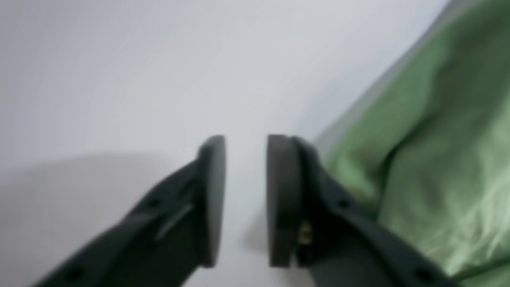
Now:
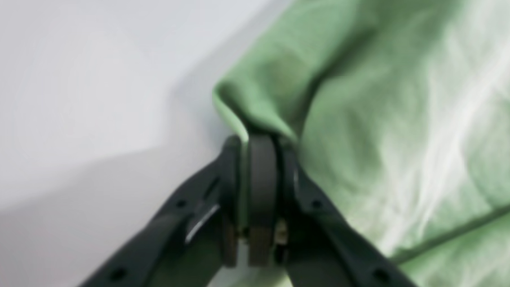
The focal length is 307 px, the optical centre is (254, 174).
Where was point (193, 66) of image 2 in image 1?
[310, 137]
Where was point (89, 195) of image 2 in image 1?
[237, 219]
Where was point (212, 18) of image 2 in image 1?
[324, 107]
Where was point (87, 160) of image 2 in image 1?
[238, 197]
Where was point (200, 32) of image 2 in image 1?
[316, 116]
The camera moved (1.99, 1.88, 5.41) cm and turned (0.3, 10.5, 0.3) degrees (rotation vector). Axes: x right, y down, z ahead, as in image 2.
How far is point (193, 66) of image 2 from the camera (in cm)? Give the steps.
Match in image 1: (310, 137)
Lens distortion: small
Corrected for the turn = (310, 137) rotated by (-0.3, -10.5, -0.3) degrees = (253, 139)
Shift in y = 139 - 66 = 73 px
Pixels from centre = 139 - 174 = -35 px
Depth = (focal length * move down - pixels from centre * move ahead) / shift = (307 * 1.88 - (-35) * 5.41) / 73 = (577.16 - (-189.35)) / 73 = 766.51 / 73 = 10.5 cm
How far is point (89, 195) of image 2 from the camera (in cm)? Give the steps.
Match in image 1: (237, 219)
Lens distortion: small
Corrected for the turn = (237, 219) rotated by (-0.3, -10.5, -0.3) degrees = (180, 222)
Shift in x = 180 - 89 = 91 px
Pixels from centre = 180 - 254 = -74 px
Depth = (focal length * move right - pixels from centre * move ahead) / shift = (307 * 1.99 - (-74) * 5.41) / 91 = (610.93 - (-400.34)) / 91 = 1011.27 / 91 = 11.1 cm
